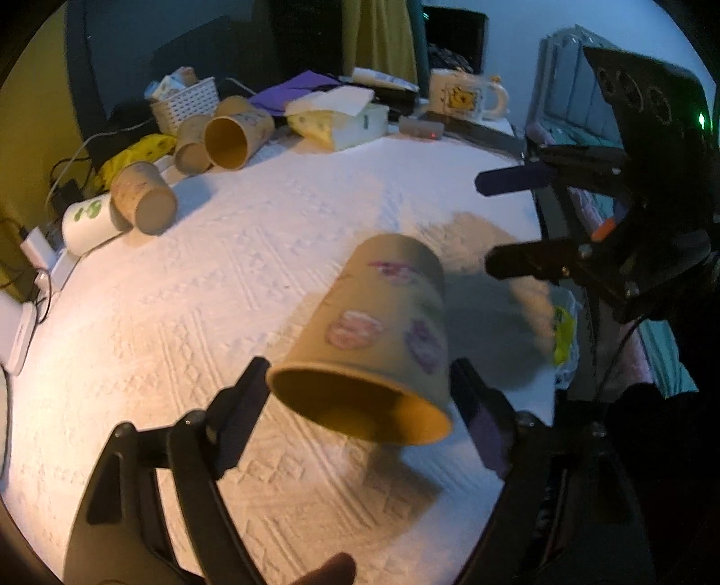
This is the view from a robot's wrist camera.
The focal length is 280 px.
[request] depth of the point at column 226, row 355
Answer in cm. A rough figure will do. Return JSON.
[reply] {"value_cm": 15}
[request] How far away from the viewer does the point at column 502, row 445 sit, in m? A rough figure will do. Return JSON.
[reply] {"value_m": 0.06}
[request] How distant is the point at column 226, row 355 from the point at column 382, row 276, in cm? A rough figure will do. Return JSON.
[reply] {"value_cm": 11}
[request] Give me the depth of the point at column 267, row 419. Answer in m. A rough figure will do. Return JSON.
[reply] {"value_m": 0.13}
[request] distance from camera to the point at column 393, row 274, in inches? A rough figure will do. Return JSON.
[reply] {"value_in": 4}
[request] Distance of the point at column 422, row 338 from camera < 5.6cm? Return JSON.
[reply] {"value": false}
